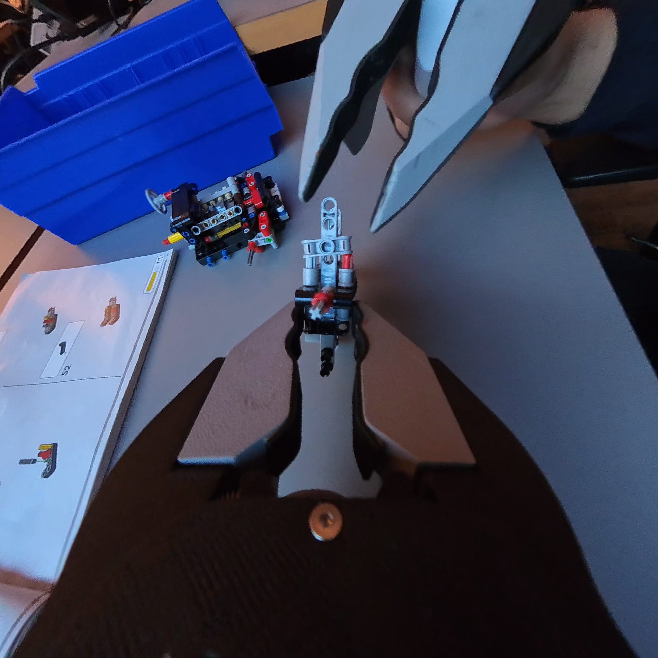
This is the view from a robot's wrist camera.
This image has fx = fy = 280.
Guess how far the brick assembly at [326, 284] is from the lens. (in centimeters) 13.3 centimeters
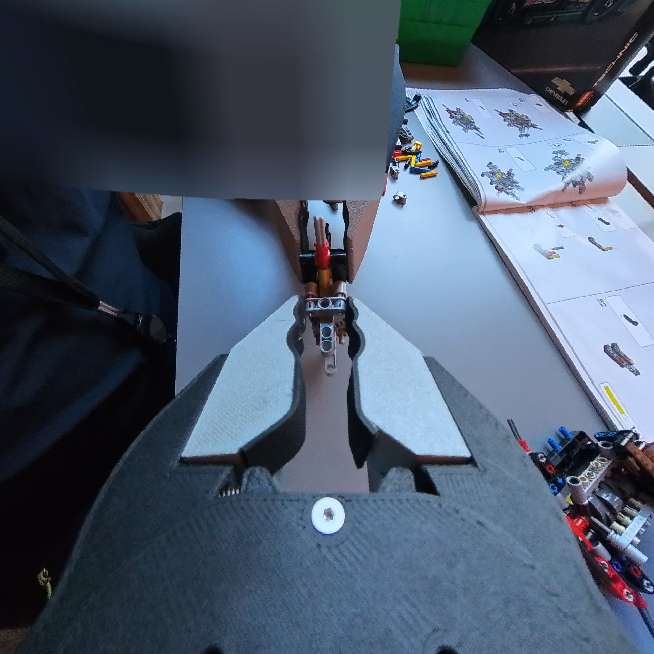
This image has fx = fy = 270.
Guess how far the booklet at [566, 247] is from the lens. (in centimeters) 30.3 centimeters
